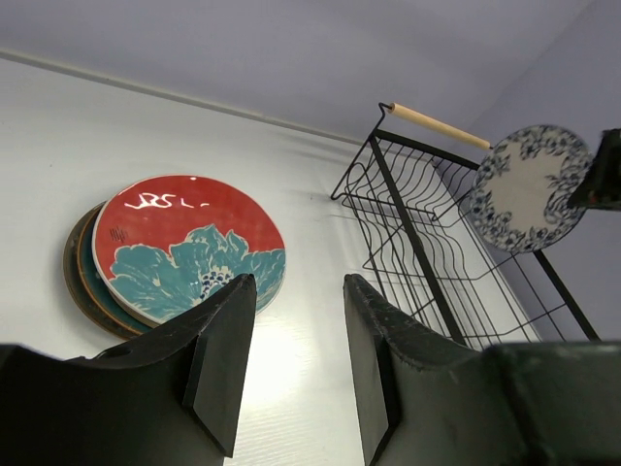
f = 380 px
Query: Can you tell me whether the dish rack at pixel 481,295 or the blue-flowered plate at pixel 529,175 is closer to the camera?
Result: The blue-flowered plate.
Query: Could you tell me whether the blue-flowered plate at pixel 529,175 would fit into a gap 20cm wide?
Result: Yes.
